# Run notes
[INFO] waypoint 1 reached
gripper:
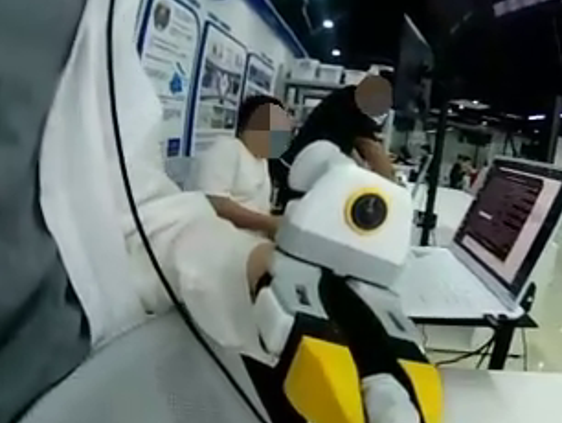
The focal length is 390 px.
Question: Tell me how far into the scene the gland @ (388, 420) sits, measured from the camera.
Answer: 0.116 m.

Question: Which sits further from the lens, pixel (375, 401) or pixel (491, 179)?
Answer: Pixel (491, 179).

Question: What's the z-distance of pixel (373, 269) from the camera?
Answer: 0.227 m.

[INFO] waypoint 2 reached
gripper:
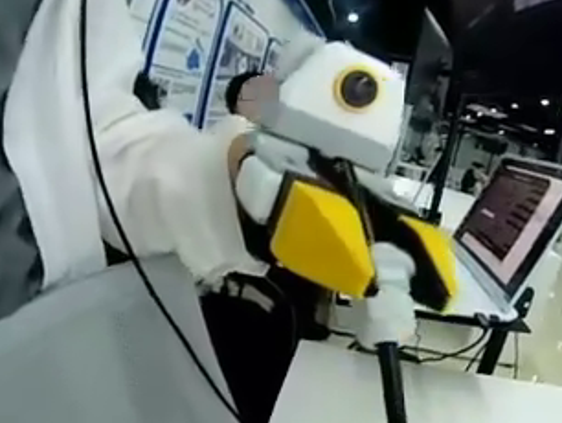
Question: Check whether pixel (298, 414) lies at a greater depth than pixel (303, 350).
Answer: No.

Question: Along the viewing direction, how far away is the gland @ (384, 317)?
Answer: 0.102 m.

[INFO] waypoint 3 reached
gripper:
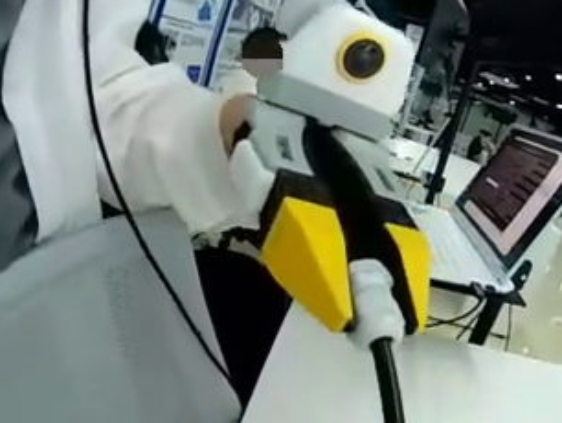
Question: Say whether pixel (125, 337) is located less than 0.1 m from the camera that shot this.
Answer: No.

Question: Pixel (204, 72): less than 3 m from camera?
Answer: Yes.

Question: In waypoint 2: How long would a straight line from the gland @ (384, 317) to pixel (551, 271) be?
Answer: 2.140 m.

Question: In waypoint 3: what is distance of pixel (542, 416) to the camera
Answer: 0.417 m.

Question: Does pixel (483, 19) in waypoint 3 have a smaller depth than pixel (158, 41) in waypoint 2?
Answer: Yes.

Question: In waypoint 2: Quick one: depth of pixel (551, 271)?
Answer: 1.694 m.

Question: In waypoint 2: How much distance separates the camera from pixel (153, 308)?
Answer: 0.315 m.

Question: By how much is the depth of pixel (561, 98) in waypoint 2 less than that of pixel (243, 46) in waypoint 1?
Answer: 2.840 m.

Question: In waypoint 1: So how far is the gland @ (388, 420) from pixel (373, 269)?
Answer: 0.120 m.

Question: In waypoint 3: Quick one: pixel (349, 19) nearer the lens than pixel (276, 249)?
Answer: No.

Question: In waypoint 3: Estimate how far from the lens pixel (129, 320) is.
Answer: 0.291 m.

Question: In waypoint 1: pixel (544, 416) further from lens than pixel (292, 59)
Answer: No.

